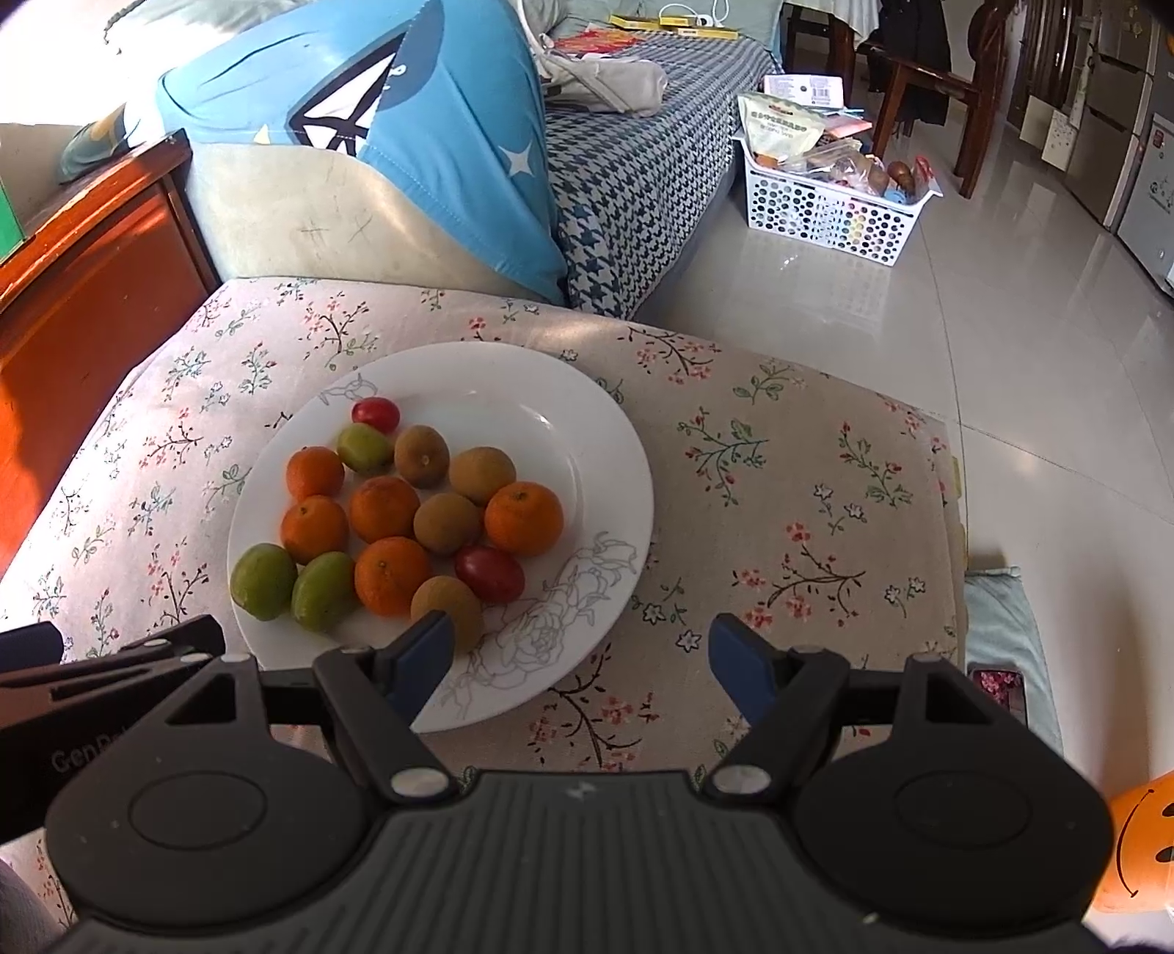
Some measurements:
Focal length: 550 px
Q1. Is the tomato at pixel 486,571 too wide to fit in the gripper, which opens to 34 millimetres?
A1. No

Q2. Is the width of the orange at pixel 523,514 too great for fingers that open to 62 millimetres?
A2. No

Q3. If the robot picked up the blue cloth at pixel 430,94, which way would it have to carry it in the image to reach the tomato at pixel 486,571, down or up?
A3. Down

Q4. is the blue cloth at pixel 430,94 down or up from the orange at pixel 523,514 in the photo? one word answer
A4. Up

